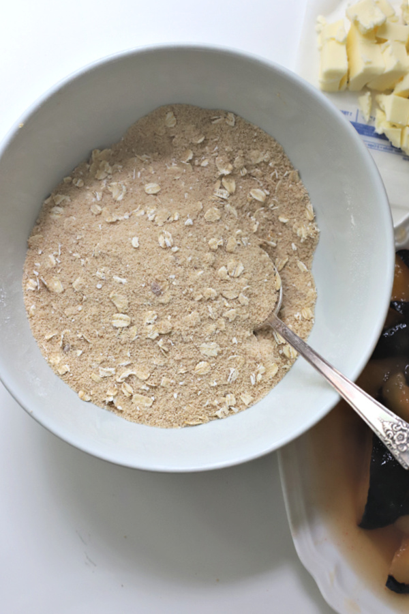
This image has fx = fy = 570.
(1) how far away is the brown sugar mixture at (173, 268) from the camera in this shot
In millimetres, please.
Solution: The brown sugar mixture at (173, 268) sits about 282 millimetres away.
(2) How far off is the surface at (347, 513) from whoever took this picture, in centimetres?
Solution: 32.6 centimetres or so.
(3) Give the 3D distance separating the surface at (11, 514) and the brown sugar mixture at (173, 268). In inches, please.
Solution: Estimated: 6.9 inches.
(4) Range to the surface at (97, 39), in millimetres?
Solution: I'd estimate 320 millimetres.
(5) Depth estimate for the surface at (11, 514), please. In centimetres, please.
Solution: Estimated at 32.9 centimetres.
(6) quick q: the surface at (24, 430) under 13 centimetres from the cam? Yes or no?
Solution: No
